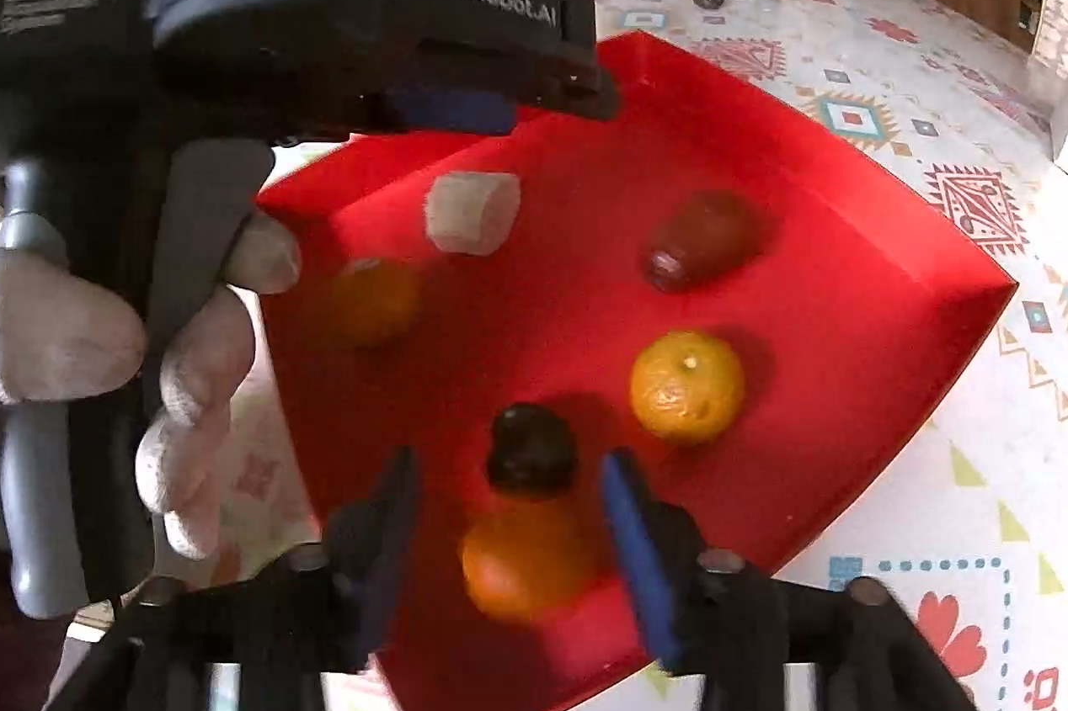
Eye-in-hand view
the larger dark brown fruit located at (706, 236) breadth ... 0.03 metres
lens-to-larger dark brown fruit located at (706, 236) distance ... 0.17 metres
